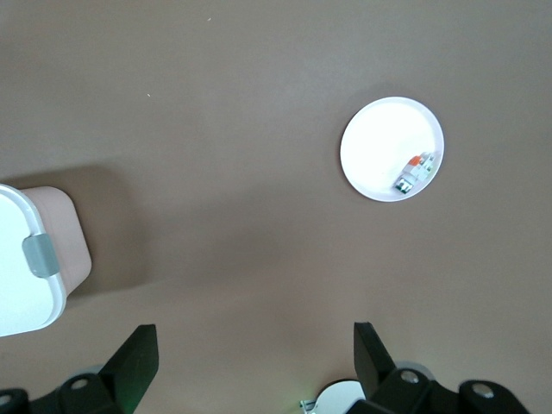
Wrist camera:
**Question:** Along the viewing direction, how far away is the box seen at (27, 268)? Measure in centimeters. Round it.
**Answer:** Depth: 50 centimeters.

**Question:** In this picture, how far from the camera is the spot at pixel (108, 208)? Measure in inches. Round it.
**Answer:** Approximately 25 inches.

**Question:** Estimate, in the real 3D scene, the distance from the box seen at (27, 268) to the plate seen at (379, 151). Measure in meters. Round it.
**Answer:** Straight line: 0.61 meters.

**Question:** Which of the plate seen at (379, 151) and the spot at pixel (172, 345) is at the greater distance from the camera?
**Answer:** The spot at pixel (172, 345) is deeper.

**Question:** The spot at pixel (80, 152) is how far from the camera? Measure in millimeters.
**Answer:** About 613 millimeters from the camera.

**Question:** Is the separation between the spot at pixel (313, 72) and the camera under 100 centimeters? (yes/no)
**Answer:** yes

